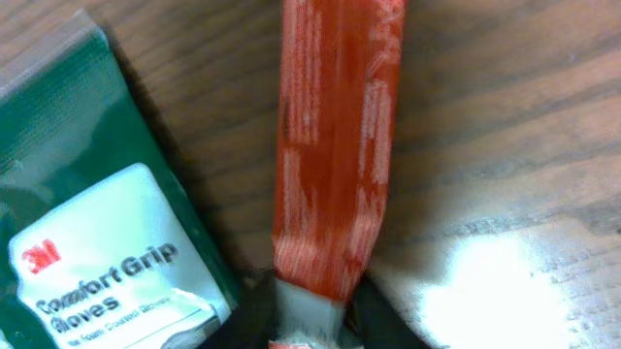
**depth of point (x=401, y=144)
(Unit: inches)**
3.3 inches

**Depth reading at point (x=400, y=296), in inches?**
3.7 inches

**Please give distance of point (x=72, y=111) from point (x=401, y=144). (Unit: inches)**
3.8 inches

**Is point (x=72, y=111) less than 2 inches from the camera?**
No

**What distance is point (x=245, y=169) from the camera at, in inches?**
3.7 inches

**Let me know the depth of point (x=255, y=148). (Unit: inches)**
3.7 inches

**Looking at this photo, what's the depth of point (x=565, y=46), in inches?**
2.9 inches

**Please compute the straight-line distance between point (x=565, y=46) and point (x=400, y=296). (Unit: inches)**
3.0 inches

